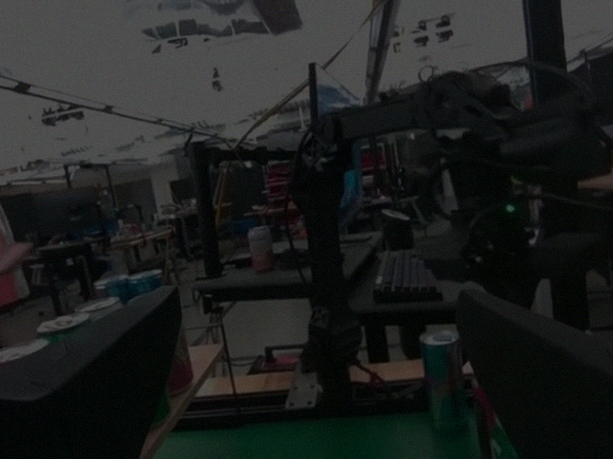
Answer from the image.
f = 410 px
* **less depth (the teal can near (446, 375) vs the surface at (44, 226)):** The teal can near (446, 375).
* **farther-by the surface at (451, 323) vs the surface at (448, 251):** 20.0 inches.
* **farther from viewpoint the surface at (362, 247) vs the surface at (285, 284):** The surface at (362, 247).
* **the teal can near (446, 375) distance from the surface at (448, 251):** 9.6 inches.
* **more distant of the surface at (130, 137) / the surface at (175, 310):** The surface at (130, 137).
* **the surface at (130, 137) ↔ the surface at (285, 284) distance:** 173.7 inches.
